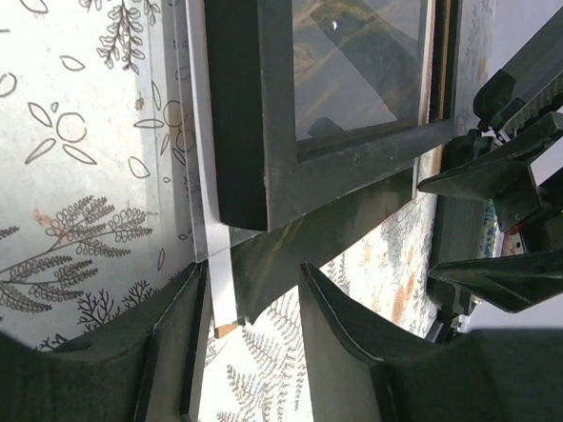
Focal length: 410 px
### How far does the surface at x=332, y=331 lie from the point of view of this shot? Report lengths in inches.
The depth is 3.2 in.

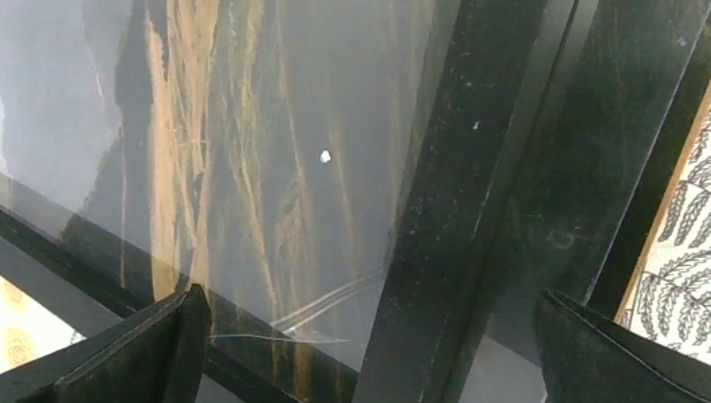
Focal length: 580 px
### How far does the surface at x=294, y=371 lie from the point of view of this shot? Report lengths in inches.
The depth is 8.4 in.

